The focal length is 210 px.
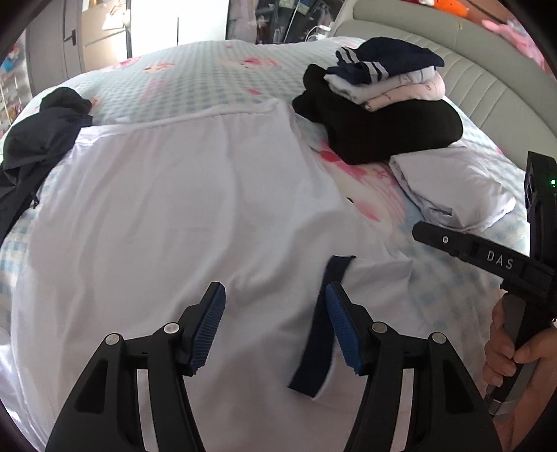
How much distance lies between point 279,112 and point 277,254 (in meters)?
0.223

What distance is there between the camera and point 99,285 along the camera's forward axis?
122 mm

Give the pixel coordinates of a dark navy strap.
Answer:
(320, 327)

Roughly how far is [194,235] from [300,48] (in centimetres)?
90.7

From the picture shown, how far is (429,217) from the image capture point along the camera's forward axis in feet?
0.678

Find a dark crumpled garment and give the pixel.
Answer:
(38,139)

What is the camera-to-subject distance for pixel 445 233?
0.132m

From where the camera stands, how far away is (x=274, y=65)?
546mm

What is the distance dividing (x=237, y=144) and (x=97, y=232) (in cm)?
18.2

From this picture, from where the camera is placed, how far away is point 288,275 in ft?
0.475

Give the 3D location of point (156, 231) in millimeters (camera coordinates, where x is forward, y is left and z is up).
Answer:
(159, 96, -1)

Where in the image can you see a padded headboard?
[470, 70]

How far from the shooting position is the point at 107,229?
15.1 centimetres

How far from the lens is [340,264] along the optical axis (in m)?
0.142

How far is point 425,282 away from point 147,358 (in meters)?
0.213

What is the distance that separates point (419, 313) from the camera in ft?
0.445

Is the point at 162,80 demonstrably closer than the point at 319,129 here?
No

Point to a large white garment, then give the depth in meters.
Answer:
(181, 216), 0.171 meters

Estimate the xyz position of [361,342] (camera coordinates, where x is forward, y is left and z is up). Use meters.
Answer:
(0.068, -0.033, -0.042)

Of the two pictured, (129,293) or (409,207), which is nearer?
(129,293)

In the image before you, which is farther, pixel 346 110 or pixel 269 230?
pixel 346 110
